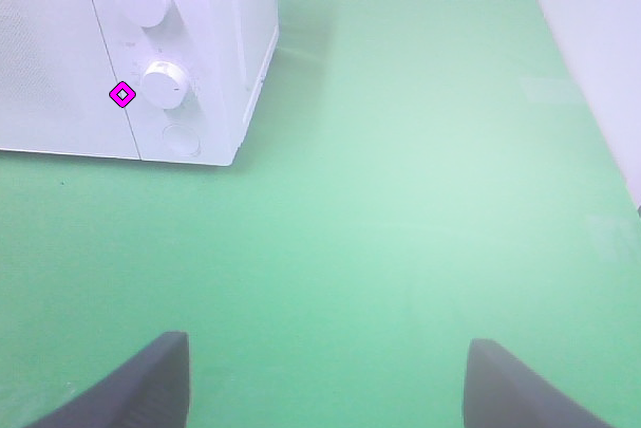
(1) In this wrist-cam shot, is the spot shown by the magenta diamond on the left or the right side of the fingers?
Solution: left
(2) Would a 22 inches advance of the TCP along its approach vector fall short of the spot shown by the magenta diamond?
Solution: no
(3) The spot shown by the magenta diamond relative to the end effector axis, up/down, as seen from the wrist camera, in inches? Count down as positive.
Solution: -0.8
